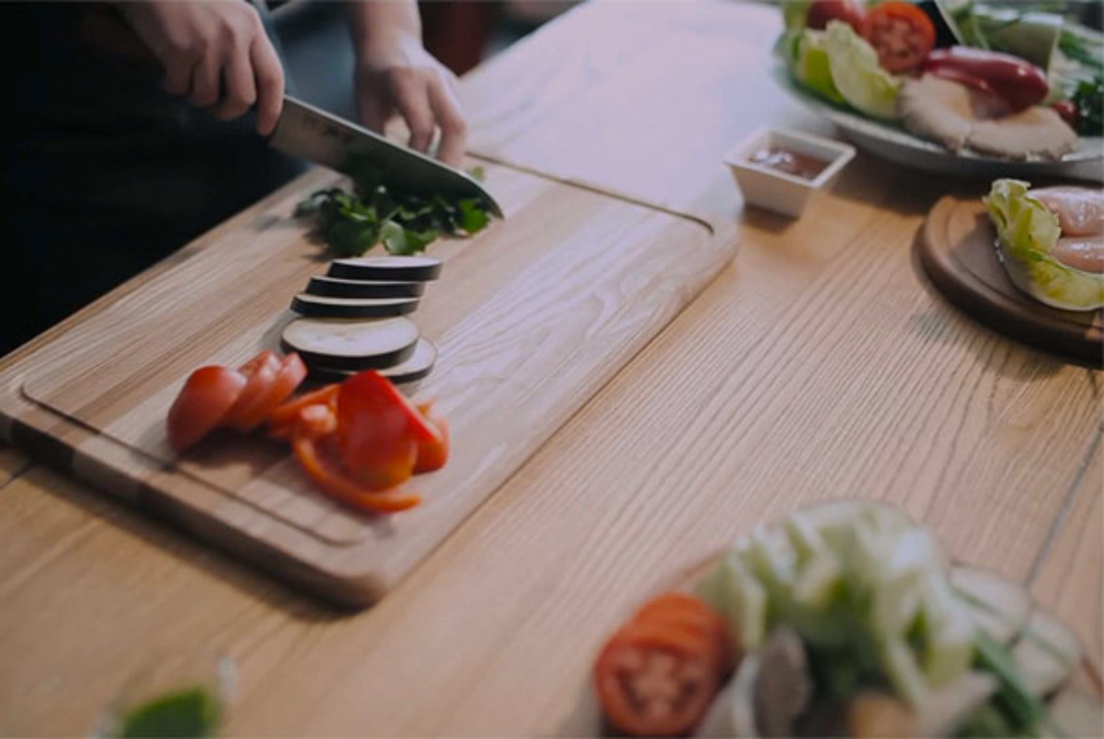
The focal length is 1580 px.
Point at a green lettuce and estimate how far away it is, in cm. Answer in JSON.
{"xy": [1036, 248], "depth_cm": 105.0}
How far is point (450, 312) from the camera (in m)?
1.039
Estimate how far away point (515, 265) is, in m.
1.089
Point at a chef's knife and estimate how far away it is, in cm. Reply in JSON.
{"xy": [367, 152], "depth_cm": 112.5}
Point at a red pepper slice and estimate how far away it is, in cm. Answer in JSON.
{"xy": [339, 479], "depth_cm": 87.8}
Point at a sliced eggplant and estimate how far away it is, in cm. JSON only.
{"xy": [352, 343], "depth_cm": 95.3}
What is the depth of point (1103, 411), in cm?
100.5
